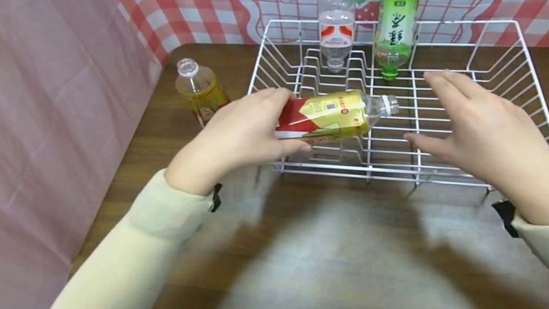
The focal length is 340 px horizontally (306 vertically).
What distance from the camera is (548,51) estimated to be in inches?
24.14

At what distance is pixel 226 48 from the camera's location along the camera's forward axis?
0.770 m

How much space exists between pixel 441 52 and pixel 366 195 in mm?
398

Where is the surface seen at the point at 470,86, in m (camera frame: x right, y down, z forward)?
(0.200, -0.076, 0.322)

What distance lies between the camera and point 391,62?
1.910 ft

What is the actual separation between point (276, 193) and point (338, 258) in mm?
149

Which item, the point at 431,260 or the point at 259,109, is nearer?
the point at 259,109

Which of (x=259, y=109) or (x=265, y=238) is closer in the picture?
(x=259, y=109)

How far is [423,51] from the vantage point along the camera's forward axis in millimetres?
696

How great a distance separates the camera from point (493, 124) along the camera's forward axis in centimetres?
29.5

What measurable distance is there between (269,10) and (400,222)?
499 mm

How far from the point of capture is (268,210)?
0.567 metres

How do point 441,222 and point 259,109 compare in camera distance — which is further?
point 441,222

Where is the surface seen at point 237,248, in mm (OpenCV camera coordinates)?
(-55, 159, 548)

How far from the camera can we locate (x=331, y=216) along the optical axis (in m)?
0.545

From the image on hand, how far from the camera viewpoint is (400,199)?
0.533 metres

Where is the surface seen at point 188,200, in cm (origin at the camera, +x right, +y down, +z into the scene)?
(-8.3, 4.8, 34.3)

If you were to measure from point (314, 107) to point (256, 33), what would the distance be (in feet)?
1.304

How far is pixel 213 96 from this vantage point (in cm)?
56.5

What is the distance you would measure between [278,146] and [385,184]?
0.842 ft

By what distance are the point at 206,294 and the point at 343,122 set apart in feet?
1.127
